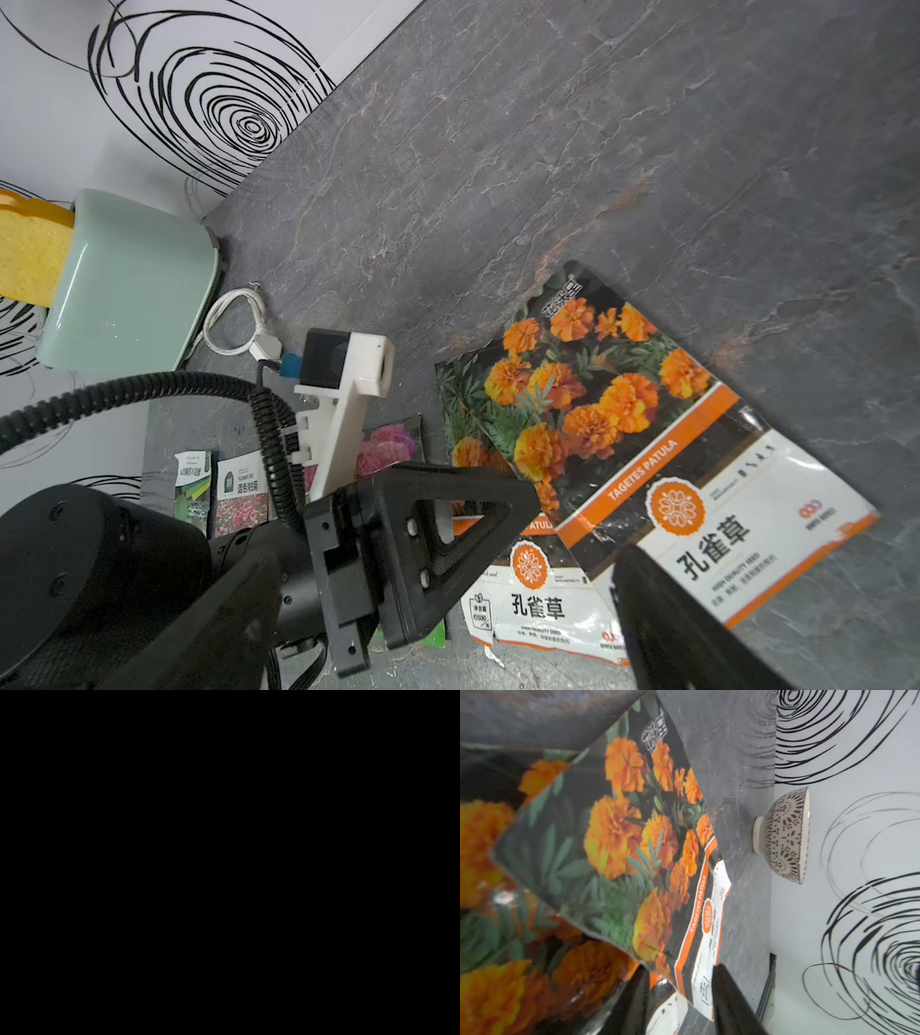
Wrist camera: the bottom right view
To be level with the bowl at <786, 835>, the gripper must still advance 149 millimeters.
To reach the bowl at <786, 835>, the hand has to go right.
